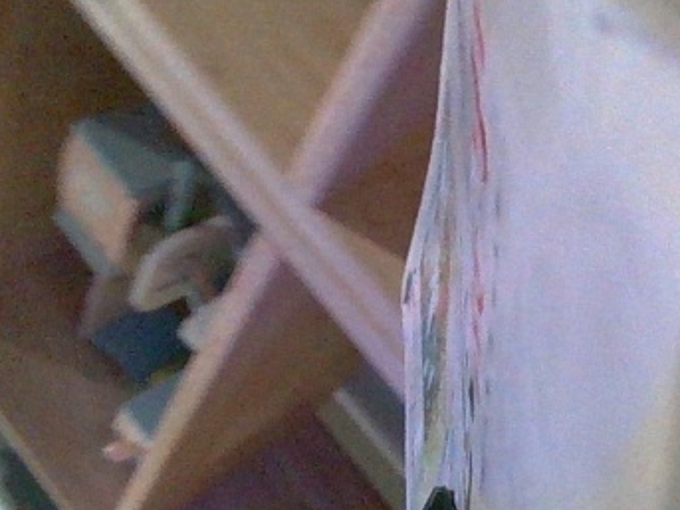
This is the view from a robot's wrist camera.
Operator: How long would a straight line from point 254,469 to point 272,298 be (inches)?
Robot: 20.6 inches
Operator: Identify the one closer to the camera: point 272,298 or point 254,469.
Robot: Point 272,298
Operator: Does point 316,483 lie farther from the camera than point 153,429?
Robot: Yes
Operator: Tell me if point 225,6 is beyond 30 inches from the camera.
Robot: No
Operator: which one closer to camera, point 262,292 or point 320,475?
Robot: Point 262,292
